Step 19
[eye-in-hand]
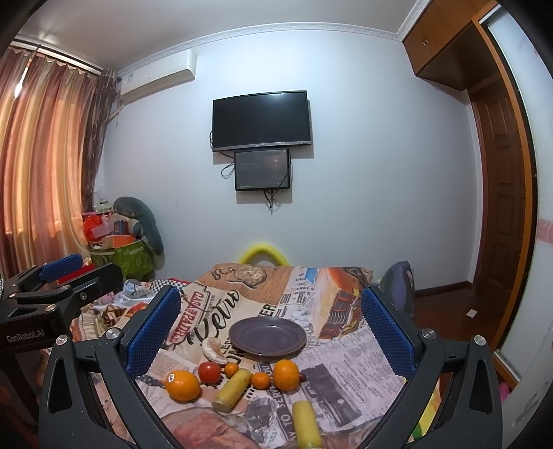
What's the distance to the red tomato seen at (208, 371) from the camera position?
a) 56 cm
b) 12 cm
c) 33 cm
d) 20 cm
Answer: c
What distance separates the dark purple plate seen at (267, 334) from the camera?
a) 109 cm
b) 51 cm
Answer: b
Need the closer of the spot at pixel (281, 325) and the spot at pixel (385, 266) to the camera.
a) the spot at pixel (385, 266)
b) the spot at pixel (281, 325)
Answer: b
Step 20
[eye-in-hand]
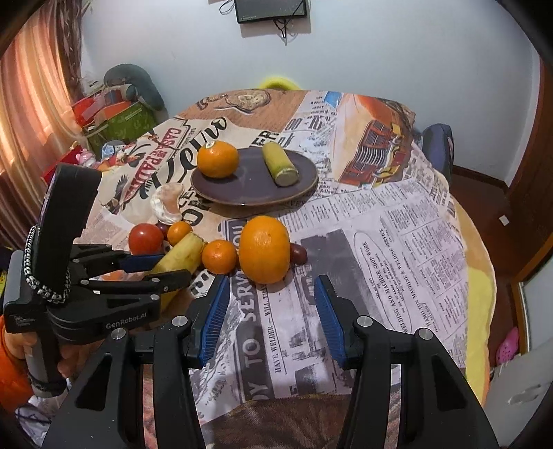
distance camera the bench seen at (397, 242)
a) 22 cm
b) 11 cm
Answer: a
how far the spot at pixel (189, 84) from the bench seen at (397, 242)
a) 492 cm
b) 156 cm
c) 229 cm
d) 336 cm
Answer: b
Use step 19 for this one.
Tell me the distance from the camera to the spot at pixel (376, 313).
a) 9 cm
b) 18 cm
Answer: a
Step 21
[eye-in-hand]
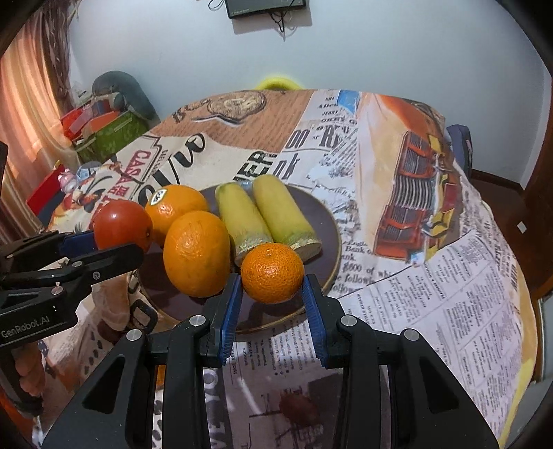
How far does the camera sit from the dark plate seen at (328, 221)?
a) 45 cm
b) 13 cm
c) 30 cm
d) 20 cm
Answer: d
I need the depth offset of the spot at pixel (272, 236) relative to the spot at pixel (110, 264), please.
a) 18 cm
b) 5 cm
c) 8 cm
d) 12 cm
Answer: c
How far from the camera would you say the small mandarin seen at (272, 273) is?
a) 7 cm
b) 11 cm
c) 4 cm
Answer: b
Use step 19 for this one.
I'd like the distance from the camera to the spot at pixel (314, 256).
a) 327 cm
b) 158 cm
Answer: b
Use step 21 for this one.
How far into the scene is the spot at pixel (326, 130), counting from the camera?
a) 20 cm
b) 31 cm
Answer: b
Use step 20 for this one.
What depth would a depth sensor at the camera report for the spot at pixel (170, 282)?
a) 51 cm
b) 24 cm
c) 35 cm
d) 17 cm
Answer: d
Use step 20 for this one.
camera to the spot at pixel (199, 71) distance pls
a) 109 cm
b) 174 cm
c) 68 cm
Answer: a
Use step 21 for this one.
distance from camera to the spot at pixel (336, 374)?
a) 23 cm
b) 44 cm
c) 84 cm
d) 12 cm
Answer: d
